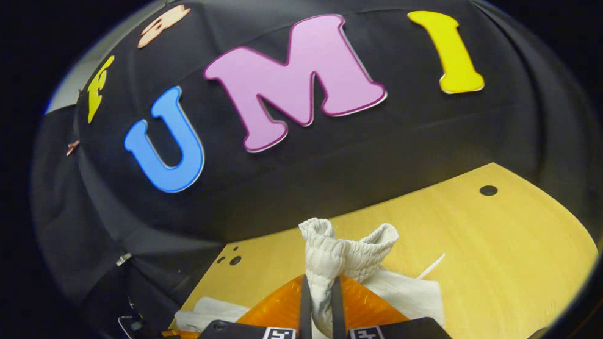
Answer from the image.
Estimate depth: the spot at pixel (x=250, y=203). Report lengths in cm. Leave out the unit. 53.1
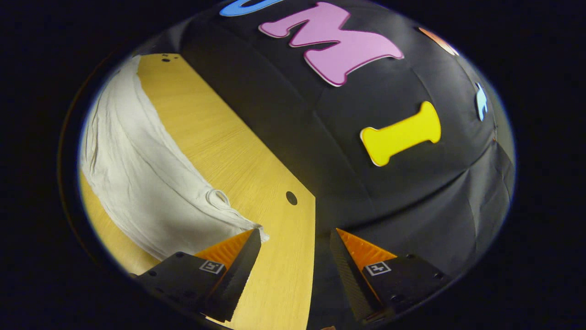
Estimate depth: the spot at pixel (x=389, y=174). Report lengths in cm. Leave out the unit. 43.9
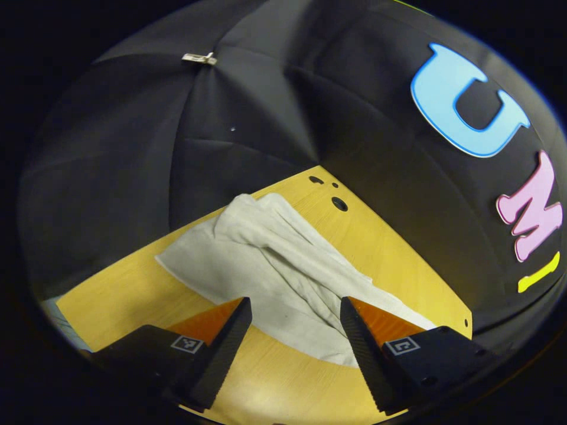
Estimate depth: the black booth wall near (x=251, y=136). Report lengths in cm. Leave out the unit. 56.1
